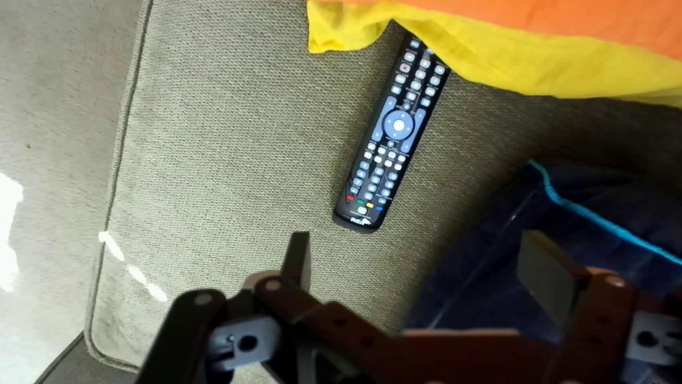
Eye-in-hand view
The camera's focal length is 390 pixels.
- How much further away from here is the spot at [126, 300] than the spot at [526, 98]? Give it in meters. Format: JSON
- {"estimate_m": 0.097}
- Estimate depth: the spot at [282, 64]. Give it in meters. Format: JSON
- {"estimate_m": 0.354}
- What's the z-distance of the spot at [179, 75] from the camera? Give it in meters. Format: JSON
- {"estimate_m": 0.363}
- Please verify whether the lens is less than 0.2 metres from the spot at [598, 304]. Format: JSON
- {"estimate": true}
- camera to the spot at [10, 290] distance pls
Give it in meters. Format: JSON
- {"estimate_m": 1.028}
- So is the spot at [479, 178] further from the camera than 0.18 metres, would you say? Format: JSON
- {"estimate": true}
